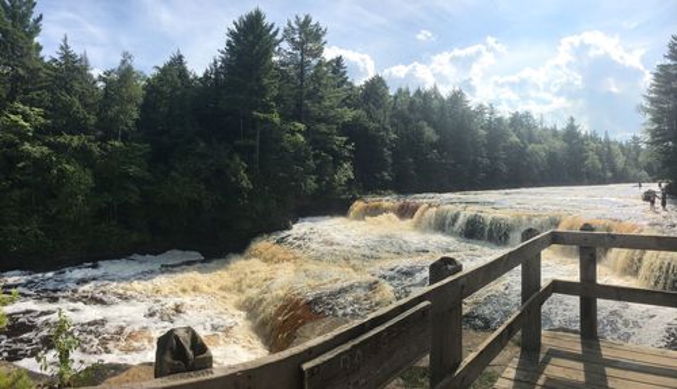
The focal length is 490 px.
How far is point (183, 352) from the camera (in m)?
1.453
